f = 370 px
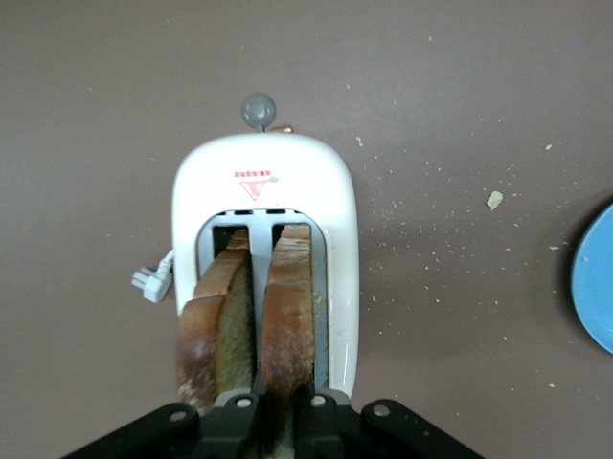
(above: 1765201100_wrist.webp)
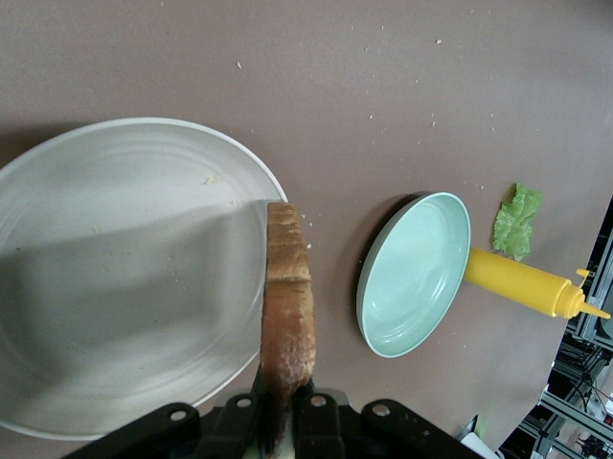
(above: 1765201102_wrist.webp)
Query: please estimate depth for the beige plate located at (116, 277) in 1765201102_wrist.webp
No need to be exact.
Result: 8 in
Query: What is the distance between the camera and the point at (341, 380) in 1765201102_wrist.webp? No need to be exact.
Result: 17 in
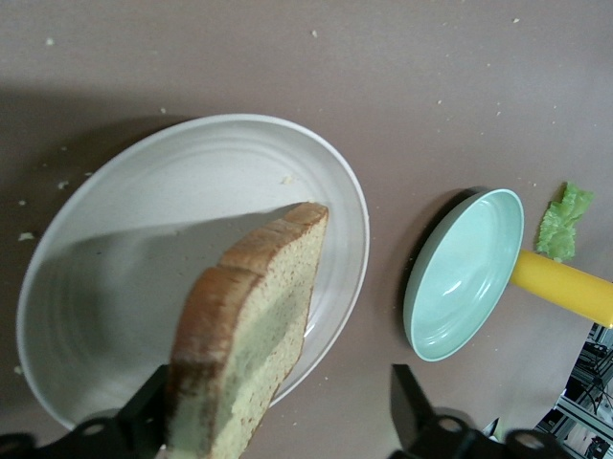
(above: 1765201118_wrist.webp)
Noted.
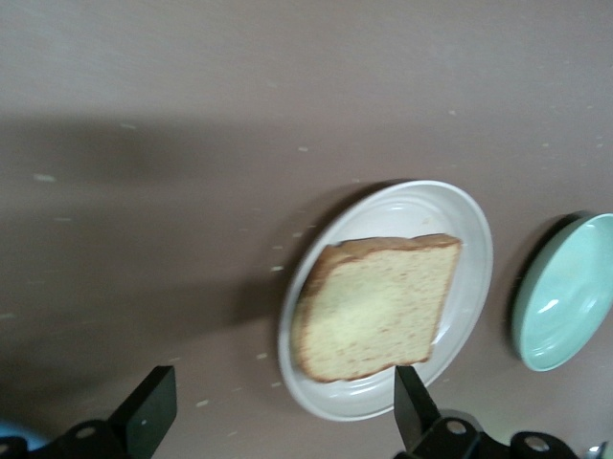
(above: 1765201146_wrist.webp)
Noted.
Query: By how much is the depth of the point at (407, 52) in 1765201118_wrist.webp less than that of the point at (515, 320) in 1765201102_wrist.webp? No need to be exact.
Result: 22 in
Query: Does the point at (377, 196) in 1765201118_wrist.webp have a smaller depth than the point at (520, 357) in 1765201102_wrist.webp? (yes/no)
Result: yes
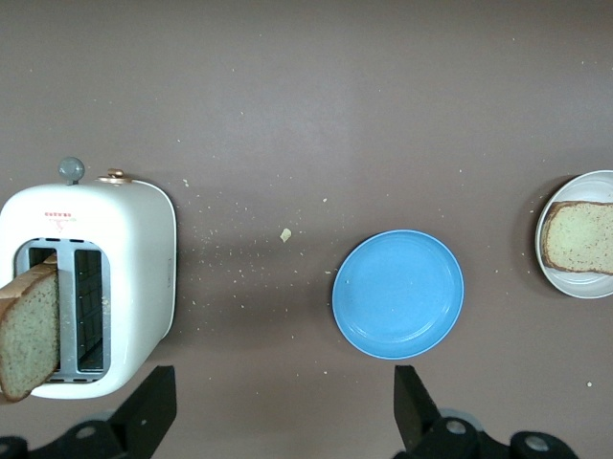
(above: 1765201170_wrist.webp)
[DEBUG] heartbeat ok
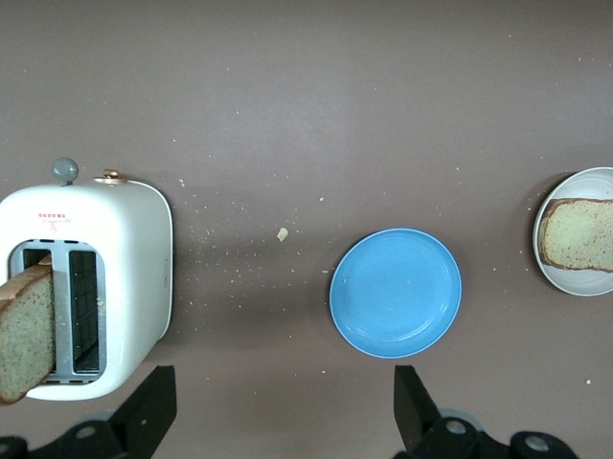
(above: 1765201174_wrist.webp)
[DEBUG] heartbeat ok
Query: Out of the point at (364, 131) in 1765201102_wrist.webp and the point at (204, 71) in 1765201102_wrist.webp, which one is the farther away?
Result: the point at (364, 131) in 1765201102_wrist.webp
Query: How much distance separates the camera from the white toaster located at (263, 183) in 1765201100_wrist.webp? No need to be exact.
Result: 10 in
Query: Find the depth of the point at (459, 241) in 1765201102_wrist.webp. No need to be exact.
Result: 19 in
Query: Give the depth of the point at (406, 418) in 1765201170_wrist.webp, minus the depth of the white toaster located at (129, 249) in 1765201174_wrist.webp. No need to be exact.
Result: -10 in
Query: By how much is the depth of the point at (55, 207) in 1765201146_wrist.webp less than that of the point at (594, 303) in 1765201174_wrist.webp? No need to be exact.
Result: 17 in
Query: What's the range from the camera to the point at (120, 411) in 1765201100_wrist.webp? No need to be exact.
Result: 18 in
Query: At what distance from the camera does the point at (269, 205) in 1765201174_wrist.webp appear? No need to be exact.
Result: 21 in
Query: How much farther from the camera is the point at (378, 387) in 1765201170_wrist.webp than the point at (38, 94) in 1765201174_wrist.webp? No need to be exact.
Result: 4 in
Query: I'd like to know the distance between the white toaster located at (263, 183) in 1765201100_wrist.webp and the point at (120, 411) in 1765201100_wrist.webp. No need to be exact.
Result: 15 in
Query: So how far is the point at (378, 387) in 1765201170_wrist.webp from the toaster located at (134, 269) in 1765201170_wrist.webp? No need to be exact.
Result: 16 in
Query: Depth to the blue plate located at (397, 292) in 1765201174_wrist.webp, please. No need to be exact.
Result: 22 in
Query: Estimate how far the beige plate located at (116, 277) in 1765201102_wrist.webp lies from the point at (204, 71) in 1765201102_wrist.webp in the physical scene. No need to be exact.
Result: 5 in
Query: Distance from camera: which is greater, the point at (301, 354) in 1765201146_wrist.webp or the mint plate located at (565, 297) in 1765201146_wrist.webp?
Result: the mint plate located at (565, 297) in 1765201146_wrist.webp
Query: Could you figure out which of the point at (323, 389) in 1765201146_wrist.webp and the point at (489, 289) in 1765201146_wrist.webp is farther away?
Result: the point at (489, 289) in 1765201146_wrist.webp
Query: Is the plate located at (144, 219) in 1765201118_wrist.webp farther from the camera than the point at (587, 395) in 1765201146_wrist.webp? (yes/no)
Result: no
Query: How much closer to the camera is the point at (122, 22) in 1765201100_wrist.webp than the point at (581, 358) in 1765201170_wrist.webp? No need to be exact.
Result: 9 in
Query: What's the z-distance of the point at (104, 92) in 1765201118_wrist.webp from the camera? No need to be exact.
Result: 6 in
